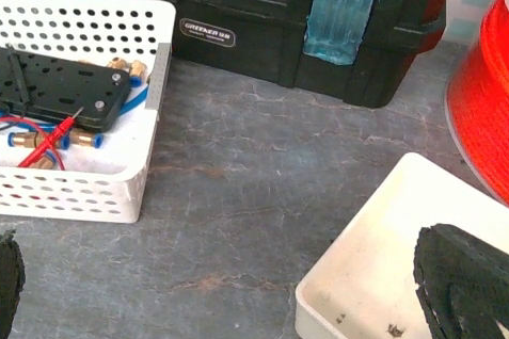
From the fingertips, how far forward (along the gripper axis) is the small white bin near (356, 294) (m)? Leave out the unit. 0.144
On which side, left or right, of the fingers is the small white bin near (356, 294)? right
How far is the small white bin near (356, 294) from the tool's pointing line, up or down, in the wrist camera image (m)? 0.186 down
